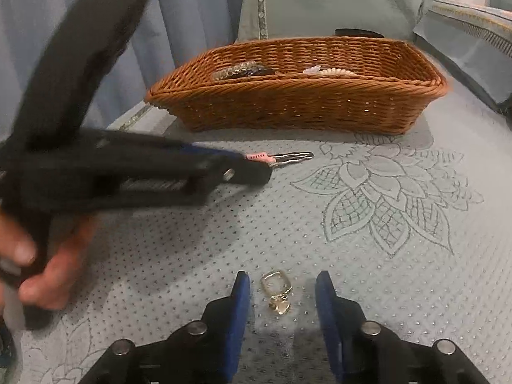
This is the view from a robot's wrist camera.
1. Express, in the camera's frame, the shift needed to bring the small gold earring @ <277, 296> to the location of the clip @ <281, 157>: left/right, up/down, forward/back. [cm] Count right and down and forward as positive. Return JSON.
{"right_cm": 0.1, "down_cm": -8.8, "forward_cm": 7.4}
2. Is the small gold earring @ <277, 296> too wide to be grasped by fingers that can open only to 3 centimetres? Return JSON.
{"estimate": false}
